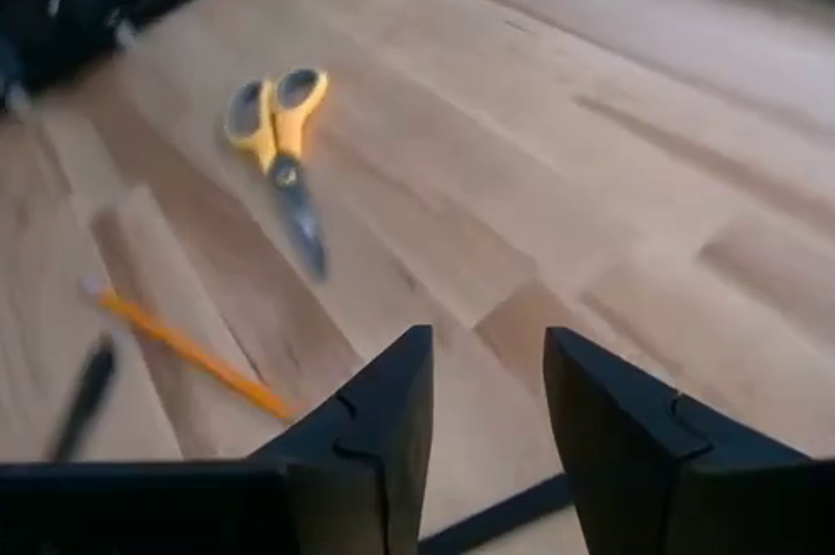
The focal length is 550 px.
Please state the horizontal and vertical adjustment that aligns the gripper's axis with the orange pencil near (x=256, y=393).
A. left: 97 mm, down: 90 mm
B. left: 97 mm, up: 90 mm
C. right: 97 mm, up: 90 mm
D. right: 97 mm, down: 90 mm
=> A. left: 97 mm, down: 90 mm
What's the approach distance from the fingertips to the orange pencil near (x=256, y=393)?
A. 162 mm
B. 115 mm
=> B. 115 mm
